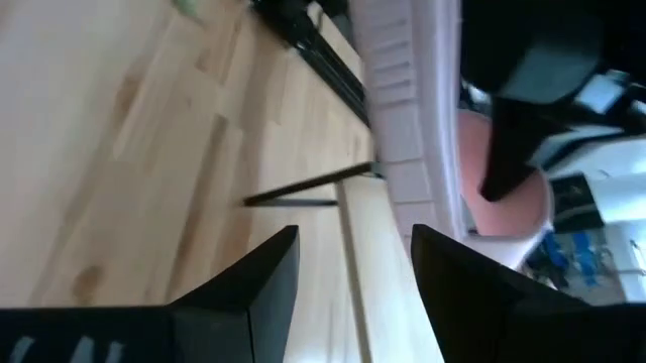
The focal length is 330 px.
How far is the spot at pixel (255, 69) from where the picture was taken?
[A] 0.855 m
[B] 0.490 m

B

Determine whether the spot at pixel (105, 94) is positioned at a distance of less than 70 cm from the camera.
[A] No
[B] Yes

B

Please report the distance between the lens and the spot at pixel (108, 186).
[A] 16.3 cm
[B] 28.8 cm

B

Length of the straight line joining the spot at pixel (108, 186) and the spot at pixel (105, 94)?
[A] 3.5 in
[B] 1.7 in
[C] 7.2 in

A

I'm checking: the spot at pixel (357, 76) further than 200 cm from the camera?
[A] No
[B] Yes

A

